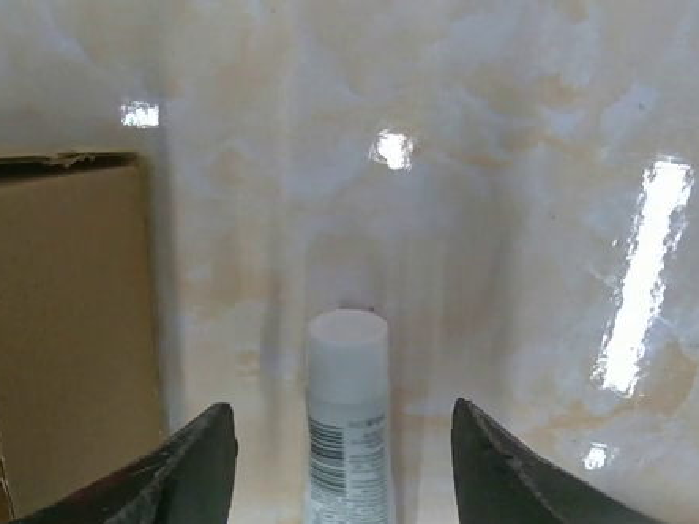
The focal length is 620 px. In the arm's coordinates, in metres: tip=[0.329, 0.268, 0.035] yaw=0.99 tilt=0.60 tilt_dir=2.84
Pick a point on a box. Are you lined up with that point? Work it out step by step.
Box: at (46, 313)
Going straight down, the gripper lands at: (346, 415)
Error right in the picture: about -0.056 m
Error up in the picture: about 0.030 m
Picture right, in the arm's axes = (cos(yaw), sin(yaw)) = (cos(0.99), sin(0.99)) = (0.549, 0.836)
Picture up, in the arm's axes = (-sin(yaw), cos(yaw)) = (-0.836, 0.549)
Move = error right * picture right + error up * picture up = -0.056 * (0.549, 0.836) + 0.030 * (-0.836, 0.549) = (-0.056, -0.030) m
Target = tip + move = (0.329, 0.268) + (-0.056, -0.030) = (0.273, 0.238) m
Length of the move = sqrt((-0.056)^2 + (-0.030)^2) = 0.064 m
Lined up (within 0.02 m)? 0.064 >= 0.02, so no
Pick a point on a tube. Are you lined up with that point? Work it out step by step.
Tube: at (352, 463)
Going straight down, the gripper lands at: (346, 415)
Error right in the picture: about 0.000 m
Error up in the picture: about -0.017 m
Picture right, in the arm's axes = (cos(yaw), sin(yaw)) = (cos(0.99), sin(0.99)) = (0.549, 0.836)
Picture up, in the arm's axes = (-sin(yaw), cos(yaw)) = (-0.836, 0.549)
Move = error right * picture right + error up * picture up = 0.000 * (0.549, 0.836) + (-0.017) * (-0.836, 0.549) = (0.014, -0.009) m
Target = tip + move = (0.329, 0.268) + (0.014, -0.009) = (0.343, 0.259) m
Length of the move = sqrt(0.014^2 + (-0.009)^2) = 0.017 m
Lined up (within 0.02 m)? 0.017 < 0.02, so yes
